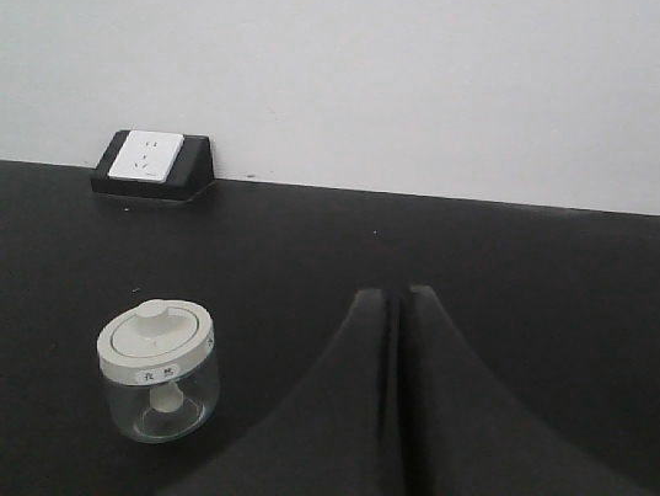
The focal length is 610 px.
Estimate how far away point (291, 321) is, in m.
0.601
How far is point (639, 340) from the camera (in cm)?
58.5
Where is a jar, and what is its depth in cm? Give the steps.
Location: (159, 368)
Endpoints: (149, 299), (170, 441)
Span in pixels = √((170 − 149)² + (441 − 299)²) = 144 px
Physical span ≈ 10.6 cm
Depth = focal length × physical span ÷ span in pixels = 610 × 10.6 ÷ 144 = 44.9 cm
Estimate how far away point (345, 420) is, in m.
0.075
